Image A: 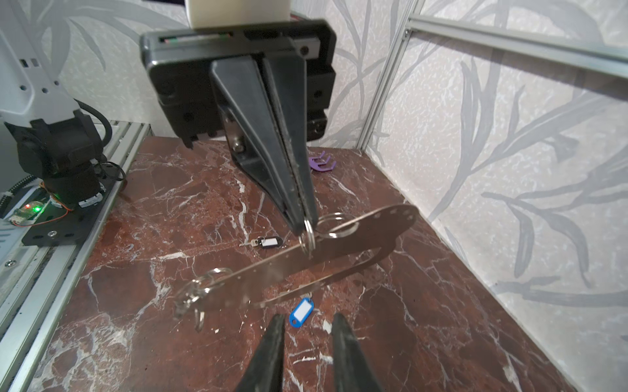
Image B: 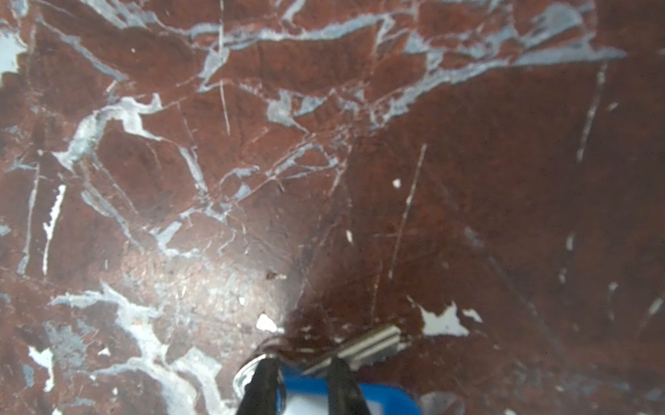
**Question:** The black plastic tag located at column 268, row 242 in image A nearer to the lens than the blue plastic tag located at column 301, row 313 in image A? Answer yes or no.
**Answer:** no

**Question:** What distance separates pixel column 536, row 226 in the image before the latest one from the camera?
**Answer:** ~0.422 meters

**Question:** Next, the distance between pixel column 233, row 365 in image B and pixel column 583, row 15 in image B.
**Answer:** ~0.127 meters

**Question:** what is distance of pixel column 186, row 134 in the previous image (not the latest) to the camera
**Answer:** ~0.137 meters

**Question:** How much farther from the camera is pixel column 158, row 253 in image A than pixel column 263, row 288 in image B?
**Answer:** 0.259 meters

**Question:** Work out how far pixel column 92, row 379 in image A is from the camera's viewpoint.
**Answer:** ~0.239 meters

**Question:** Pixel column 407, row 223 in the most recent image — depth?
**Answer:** ~0.095 meters

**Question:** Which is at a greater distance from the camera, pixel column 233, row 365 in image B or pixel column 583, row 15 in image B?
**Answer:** pixel column 233, row 365 in image B

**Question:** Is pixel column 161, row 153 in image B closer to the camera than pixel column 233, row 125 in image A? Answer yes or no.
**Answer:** yes

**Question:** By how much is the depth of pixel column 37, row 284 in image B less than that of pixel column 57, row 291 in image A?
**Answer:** 0.178 meters

